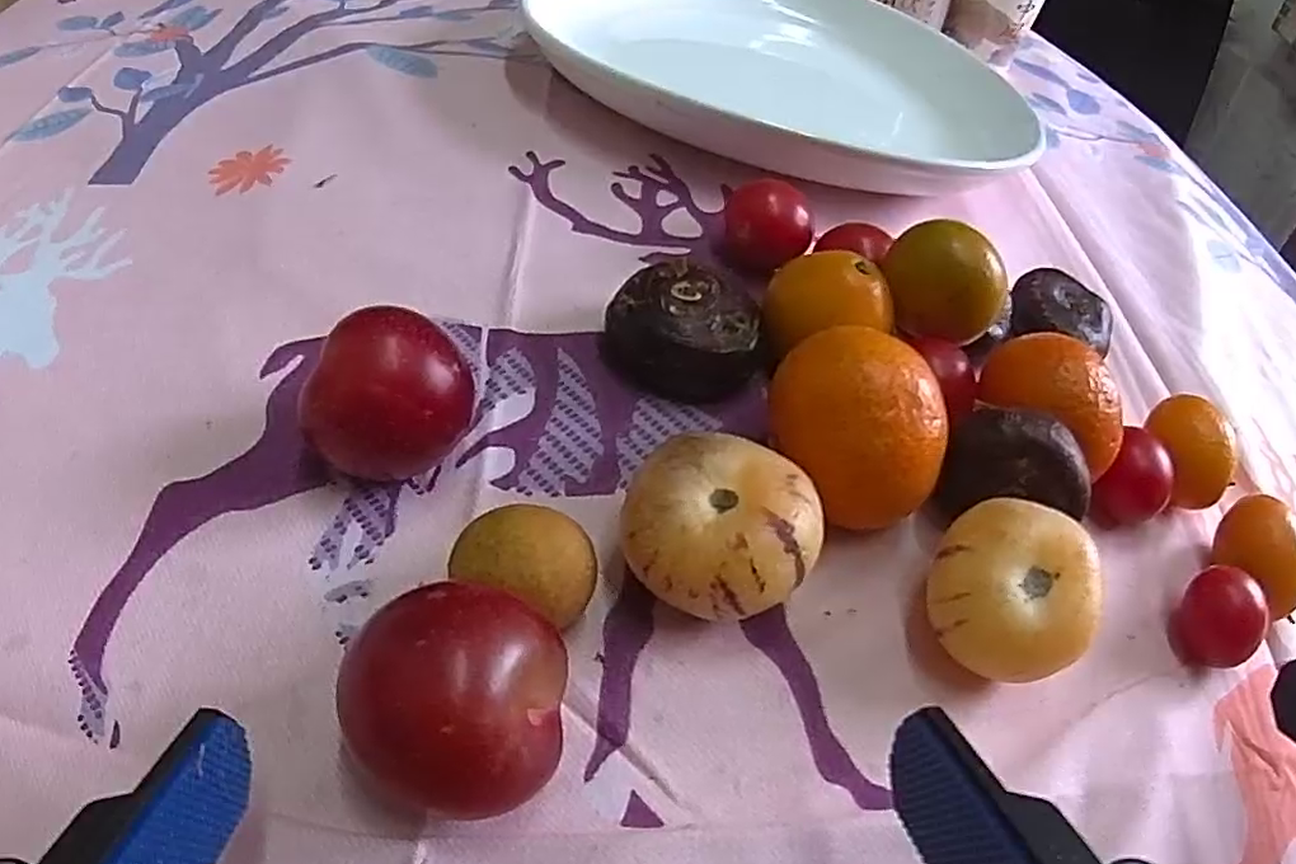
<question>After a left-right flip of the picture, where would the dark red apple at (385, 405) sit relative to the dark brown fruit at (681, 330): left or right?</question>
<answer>Right</answer>
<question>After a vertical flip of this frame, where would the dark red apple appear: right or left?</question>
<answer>Left</answer>
